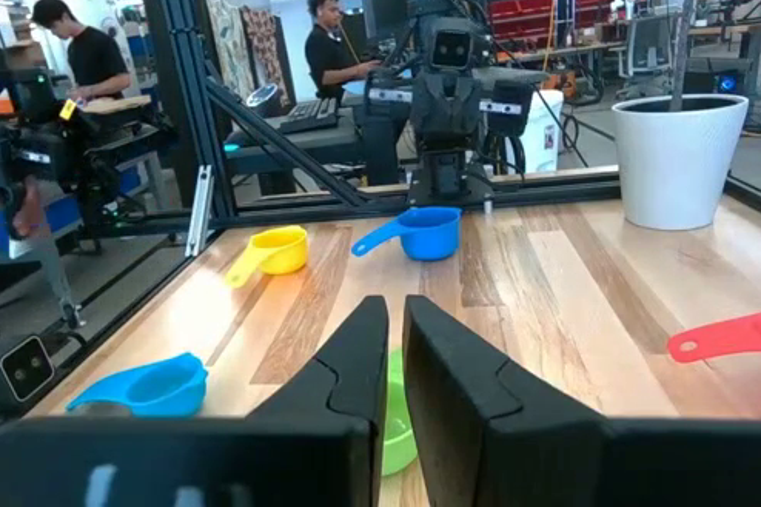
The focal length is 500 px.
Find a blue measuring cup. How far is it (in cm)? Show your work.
Pixel: (425, 227)
Edges: (370, 233), (458, 233)
Size in the image = 458 - 370 = 88 px
True size ≈ 10.3 cm
Depth = focal length × true size / size in the image = 500 × 10.3 / 88 = 58.5 cm
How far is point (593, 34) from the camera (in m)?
4.78
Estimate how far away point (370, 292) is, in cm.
54.4
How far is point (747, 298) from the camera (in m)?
0.43
